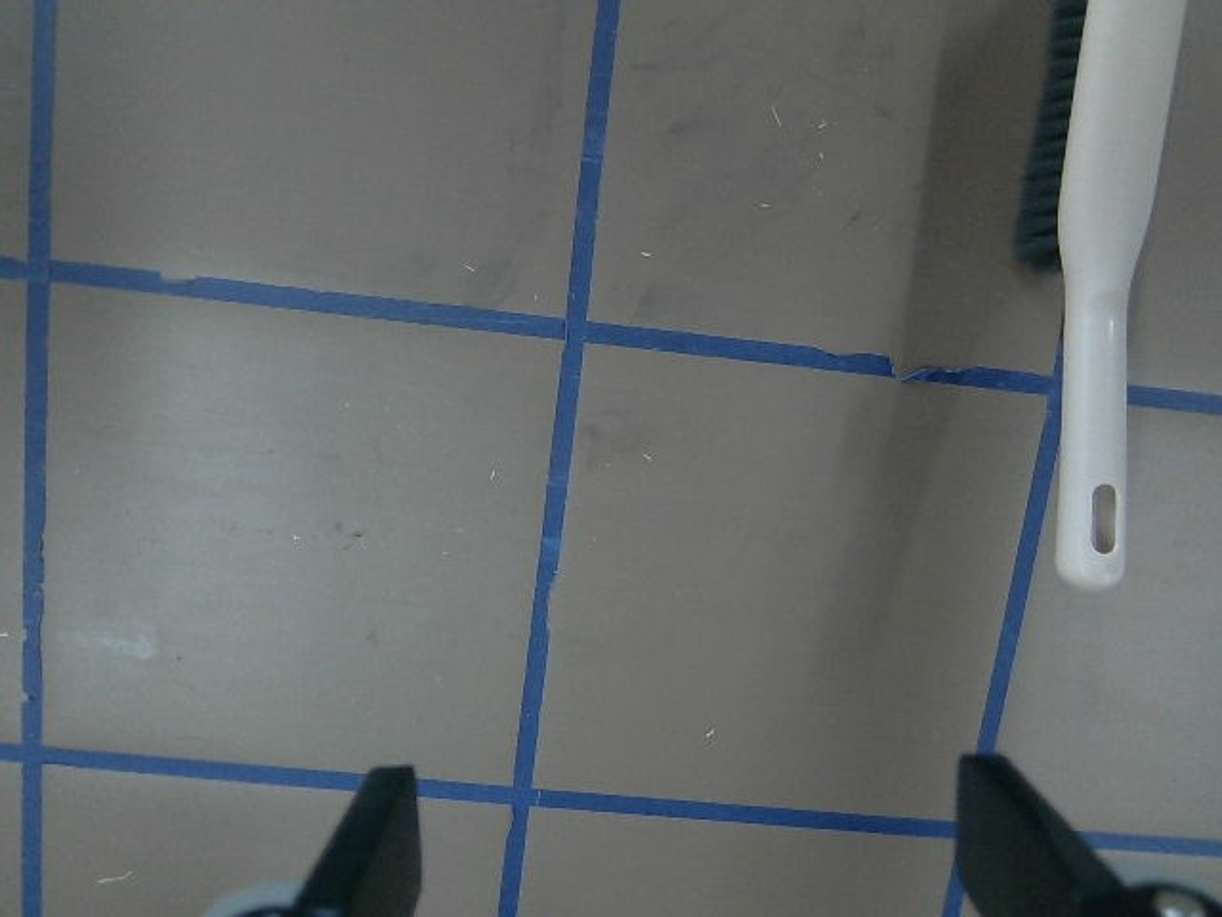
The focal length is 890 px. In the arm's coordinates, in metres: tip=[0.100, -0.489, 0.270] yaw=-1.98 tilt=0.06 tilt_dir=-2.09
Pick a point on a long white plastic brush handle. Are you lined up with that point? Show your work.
Long white plastic brush handle: pixel (1131, 37)
Spot straight below the gripper: (613, 519)
Gap right in the image ≈ 0.207 m
Gap up in the image ≈ 0.198 m
Image right, in the arm's axes = (cos(yaw), sin(yaw)) = (cos(-1.98), sin(-1.98)) = (-0.398, -0.917)
Image up, in the arm's axes = (-sin(yaw), cos(yaw)) = (0.917, -0.398)
Move = gap right * image right + gap up * image up = 0.207 * (-0.398, -0.917) + 0.198 * (0.917, -0.398) = (0.099, -0.269) m
Goal = tip + move = (0.100, -0.489) + (0.099, -0.269) = (0.199, -0.758) m
Length of the move = sqrt(0.099^2 + (-0.269)^2) = 0.287 m
Lined up (within 0.02 m)? 0.287 >= 0.02, so no
